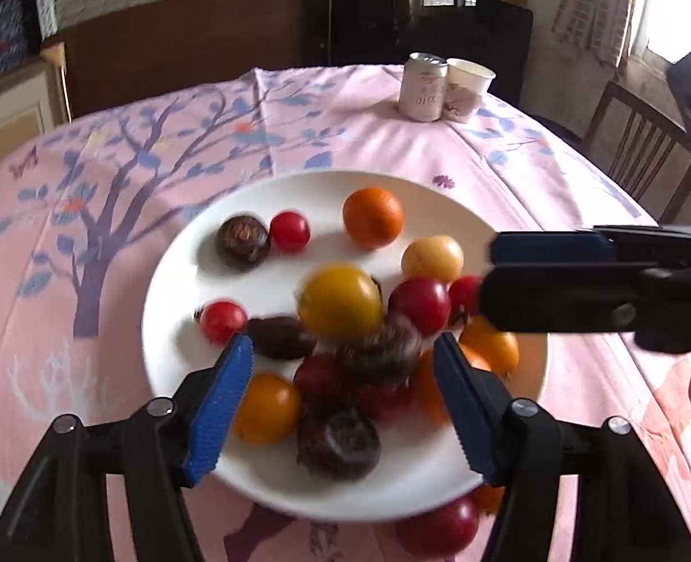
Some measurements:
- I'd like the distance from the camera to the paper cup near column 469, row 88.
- around 41.4 cm
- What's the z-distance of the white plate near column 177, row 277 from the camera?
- around 21.2 cm
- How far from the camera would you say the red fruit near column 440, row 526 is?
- around 12.8 cm
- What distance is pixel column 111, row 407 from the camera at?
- around 17.3 cm
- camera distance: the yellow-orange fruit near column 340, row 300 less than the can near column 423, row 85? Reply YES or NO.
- YES
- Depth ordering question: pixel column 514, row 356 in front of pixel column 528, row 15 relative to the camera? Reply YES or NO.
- YES
